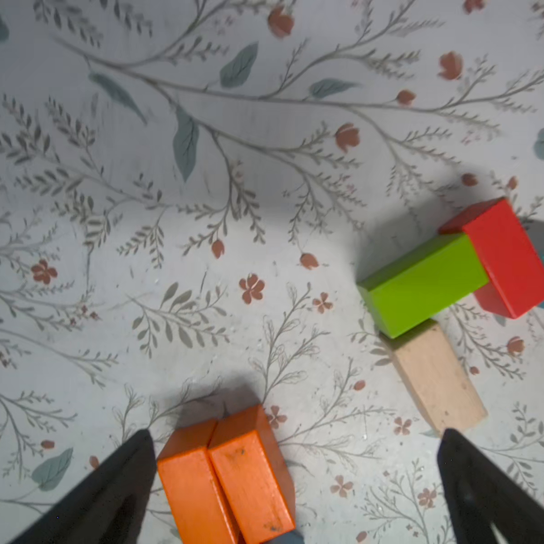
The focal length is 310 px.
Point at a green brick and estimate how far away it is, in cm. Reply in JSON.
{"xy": [438, 273], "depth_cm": 16.4}
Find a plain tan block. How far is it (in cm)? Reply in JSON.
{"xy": [435, 378], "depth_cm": 16.9}
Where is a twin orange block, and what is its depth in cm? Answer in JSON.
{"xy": [221, 465], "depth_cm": 16.7}
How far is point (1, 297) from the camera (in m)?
0.19
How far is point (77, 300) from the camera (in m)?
0.19
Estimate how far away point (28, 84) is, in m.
0.18
